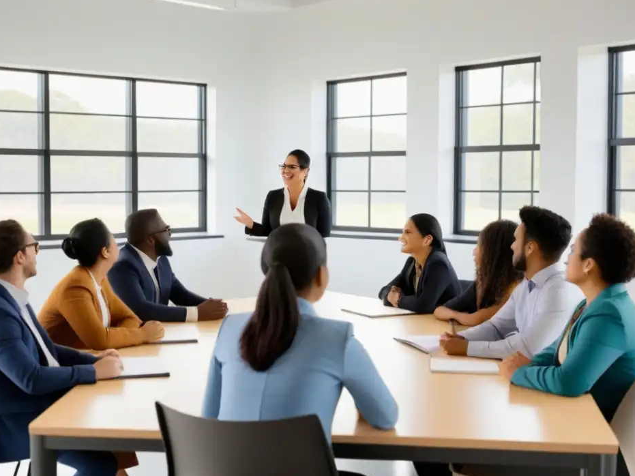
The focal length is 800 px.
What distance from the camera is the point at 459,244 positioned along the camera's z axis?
23.4 feet

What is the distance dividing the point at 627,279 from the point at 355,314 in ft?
5.74

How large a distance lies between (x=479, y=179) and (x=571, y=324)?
4.85 metres

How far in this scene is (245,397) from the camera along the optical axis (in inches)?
75.3

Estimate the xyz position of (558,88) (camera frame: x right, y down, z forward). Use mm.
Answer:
(1921, -1189, 6387)

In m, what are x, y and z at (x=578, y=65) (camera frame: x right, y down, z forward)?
(2.03, -1.35, 6.25)

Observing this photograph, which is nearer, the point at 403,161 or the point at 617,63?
the point at 617,63

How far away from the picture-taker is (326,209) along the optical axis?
5.65 metres

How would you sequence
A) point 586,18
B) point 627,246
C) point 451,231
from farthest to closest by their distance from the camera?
point 451,231, point 586,18, point 627,246

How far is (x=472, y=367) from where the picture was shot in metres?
2.75

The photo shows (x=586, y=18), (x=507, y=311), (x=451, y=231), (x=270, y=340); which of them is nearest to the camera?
(x=270, y=340)

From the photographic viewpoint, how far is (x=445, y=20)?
705cm

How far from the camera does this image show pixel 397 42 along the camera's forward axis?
24.3 ft

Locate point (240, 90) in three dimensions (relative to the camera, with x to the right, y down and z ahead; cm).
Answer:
(-82, -156, 843)

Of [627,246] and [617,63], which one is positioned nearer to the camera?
[627,246]

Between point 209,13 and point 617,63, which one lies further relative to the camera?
point 209,13

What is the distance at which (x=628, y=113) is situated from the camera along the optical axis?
6381mm

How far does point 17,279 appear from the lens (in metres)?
2.61

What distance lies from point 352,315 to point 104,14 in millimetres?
4665

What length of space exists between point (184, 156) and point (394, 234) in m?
2.35

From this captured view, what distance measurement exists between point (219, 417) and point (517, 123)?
553 cm

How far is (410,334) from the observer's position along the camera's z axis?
3414 millimetres

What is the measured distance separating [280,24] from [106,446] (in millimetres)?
6746
